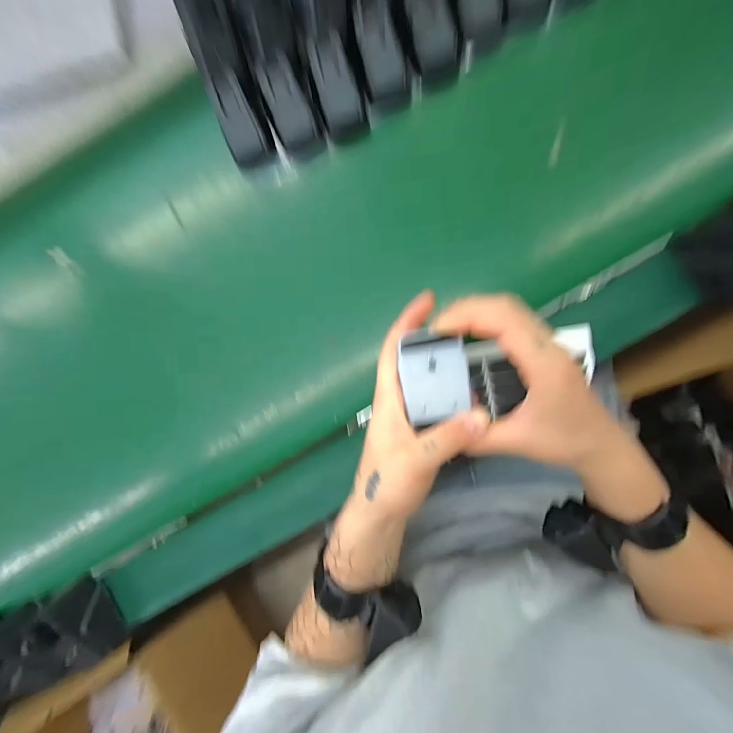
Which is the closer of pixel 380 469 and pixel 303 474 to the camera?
pixel 380 469

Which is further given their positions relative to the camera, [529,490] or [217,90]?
[529,490]

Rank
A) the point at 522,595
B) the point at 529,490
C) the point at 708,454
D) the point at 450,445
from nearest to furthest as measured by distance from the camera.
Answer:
the point at 450,445 → the point at 522,595 → the point at 529,490 → the point at 708,454

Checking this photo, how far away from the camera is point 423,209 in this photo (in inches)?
30.80

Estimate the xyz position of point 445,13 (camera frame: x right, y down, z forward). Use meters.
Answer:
(0.068, -0.303, 0.303)

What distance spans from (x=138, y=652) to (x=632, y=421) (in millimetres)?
1066

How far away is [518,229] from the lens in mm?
721

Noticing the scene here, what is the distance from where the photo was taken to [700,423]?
703 millimetres

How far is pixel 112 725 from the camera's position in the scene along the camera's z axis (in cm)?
80.9

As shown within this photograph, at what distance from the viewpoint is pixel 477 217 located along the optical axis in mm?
741

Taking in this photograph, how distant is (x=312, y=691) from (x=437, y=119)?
2.931 feet

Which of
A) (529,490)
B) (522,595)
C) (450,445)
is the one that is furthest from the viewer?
(529,490)

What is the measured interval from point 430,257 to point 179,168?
512 millimetres

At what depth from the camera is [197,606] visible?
74.8cm

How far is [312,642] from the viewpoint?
303mm

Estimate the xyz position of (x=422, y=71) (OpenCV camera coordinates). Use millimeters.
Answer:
(51, -266, 318)

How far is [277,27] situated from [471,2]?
0.168 m

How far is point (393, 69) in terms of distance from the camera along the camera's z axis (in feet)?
1.022

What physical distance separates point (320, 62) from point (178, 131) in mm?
369

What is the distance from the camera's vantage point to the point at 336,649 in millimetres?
294

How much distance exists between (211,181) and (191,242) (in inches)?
4.47

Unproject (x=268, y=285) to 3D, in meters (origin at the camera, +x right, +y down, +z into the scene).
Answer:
(-0.211, -0.174, 0.763)

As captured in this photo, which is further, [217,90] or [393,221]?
[393,221]
